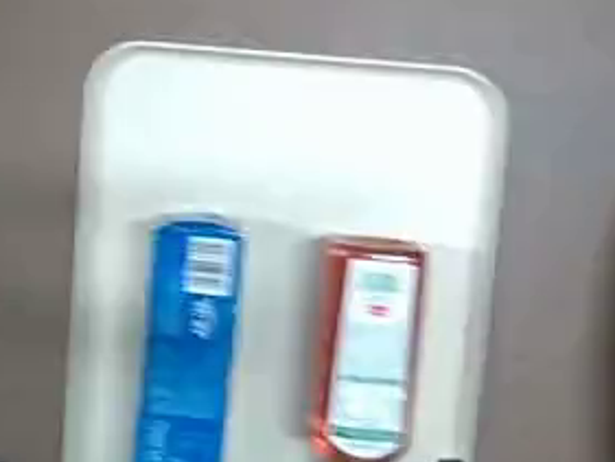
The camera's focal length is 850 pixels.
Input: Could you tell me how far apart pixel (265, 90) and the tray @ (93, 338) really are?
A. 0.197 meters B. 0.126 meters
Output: A
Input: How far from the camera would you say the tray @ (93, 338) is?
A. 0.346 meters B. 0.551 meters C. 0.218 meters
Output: B
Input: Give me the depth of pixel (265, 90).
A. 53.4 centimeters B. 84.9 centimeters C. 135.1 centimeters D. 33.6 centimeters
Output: A
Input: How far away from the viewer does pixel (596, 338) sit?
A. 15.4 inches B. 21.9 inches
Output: B
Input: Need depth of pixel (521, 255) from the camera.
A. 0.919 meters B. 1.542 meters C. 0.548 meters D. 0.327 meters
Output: C
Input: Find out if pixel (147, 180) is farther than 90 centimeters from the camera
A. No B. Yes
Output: A
